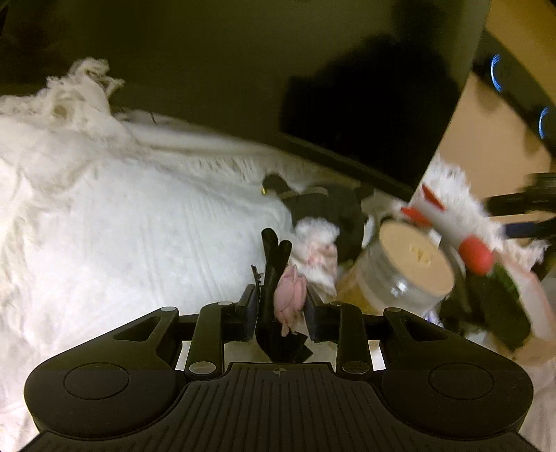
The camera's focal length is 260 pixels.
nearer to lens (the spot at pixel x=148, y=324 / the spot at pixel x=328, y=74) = the spot at pixel x=148, y=324
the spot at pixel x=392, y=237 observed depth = 17.3 centimeters
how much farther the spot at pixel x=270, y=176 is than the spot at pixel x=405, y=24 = 12.4 centimeters
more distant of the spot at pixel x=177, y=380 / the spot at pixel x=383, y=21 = the spot at pixel x=383, y=21
